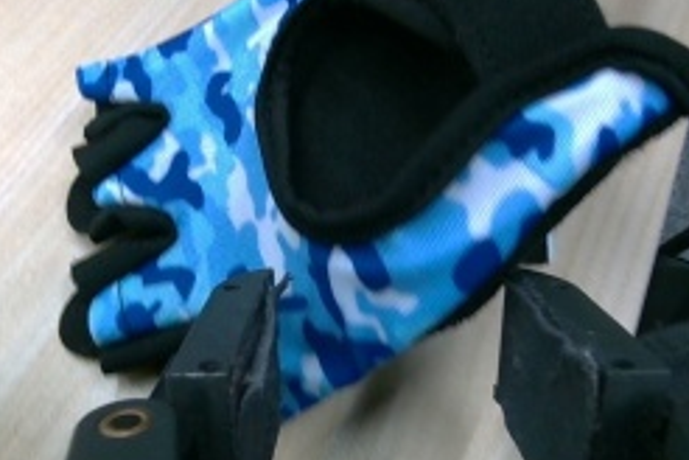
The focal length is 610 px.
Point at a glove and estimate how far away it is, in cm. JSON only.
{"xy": [359, 152], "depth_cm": 9.5}
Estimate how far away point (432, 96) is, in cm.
8.9
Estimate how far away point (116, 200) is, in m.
0.129
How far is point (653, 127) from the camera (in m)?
0.089
